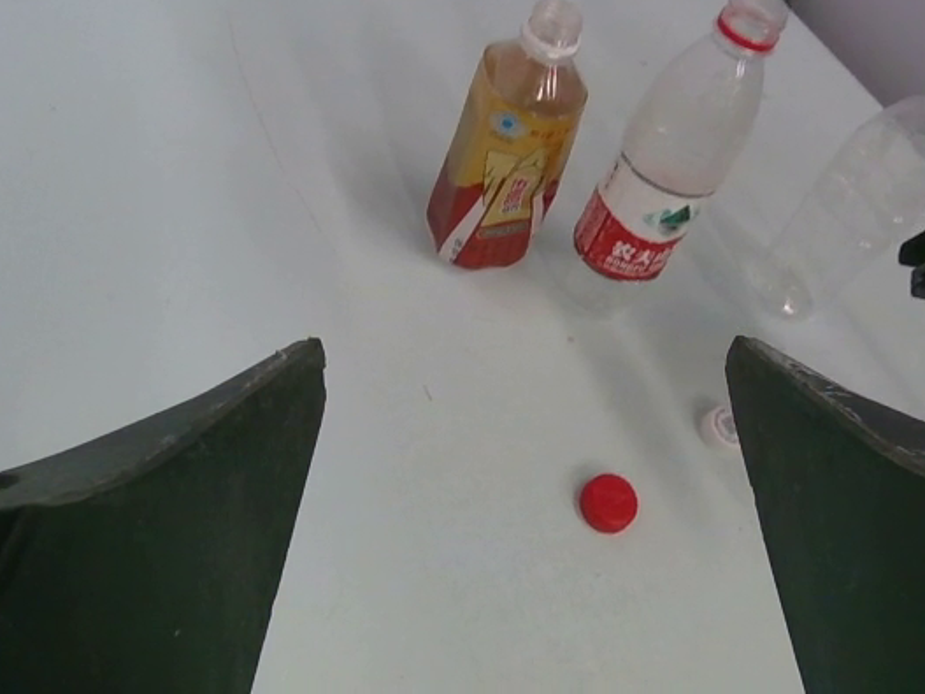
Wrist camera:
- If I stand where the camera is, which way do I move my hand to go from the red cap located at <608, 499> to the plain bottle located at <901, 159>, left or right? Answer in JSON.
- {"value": "right"}
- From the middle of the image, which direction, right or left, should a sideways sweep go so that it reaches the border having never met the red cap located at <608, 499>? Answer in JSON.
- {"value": "left"}
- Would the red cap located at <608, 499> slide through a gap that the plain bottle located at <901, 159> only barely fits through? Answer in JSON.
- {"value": "yes"}
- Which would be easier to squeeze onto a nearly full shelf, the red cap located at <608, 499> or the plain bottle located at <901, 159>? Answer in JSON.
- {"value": "the red cap"}
